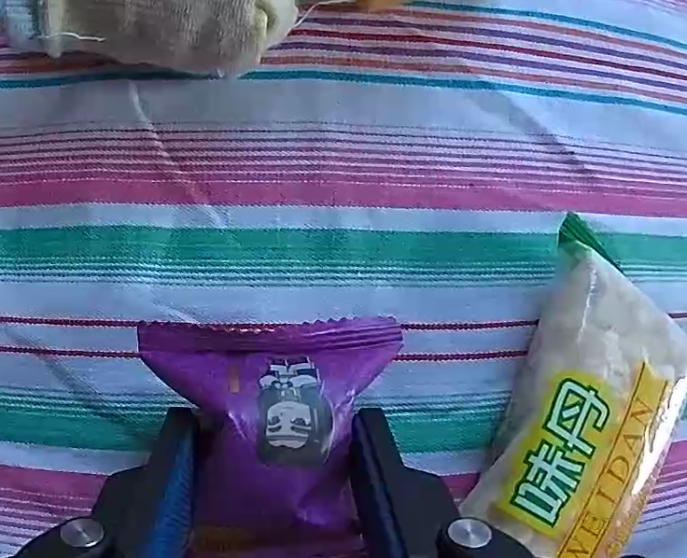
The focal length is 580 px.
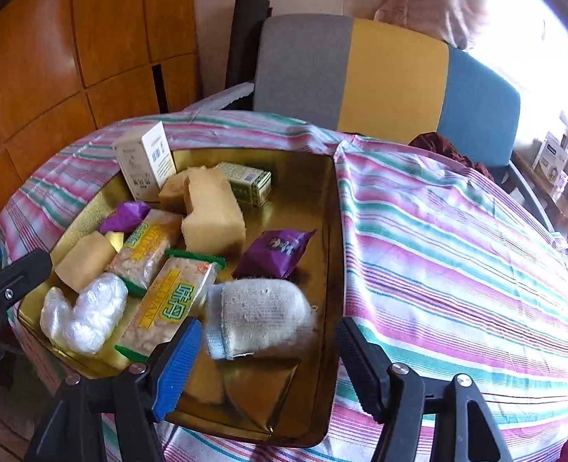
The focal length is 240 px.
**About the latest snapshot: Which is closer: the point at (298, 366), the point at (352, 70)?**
the point at (298, 366)

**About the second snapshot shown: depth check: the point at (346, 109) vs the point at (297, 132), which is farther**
The point at (346, 109) is farther.

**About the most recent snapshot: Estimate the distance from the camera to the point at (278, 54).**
79.5 cm.

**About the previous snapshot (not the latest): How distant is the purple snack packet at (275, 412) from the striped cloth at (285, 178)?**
Roughly 7.1 cm in a straight line.

